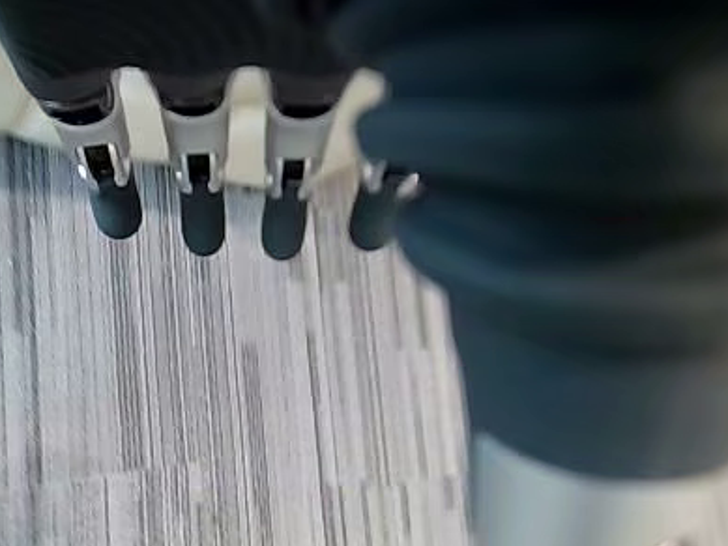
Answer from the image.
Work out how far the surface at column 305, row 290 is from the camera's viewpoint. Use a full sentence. Seen from the camera, the surface at column 305, row 290 lies at a depth of 32 inches.
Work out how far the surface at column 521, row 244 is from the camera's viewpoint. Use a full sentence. Seen from the camera, the surface at column 521, row 244 lies at a depth of 2 inches.
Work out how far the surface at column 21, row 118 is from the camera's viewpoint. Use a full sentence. Seen from the camera, the surface at column 21, row 118 lies at a depth of 22 inches.
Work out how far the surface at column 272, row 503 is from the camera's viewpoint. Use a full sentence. Seen from the camera, the surface at column 272, row 503 lies at a depth of 28 inches.
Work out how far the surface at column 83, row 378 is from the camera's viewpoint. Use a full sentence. Seen from the camera, the surface at column 83, row 378 lies at a depth of 23 inches.
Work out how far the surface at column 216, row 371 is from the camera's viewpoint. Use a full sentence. Seen from the camera, the surface at column 216, row 371 lies at a depth of 27 inches.
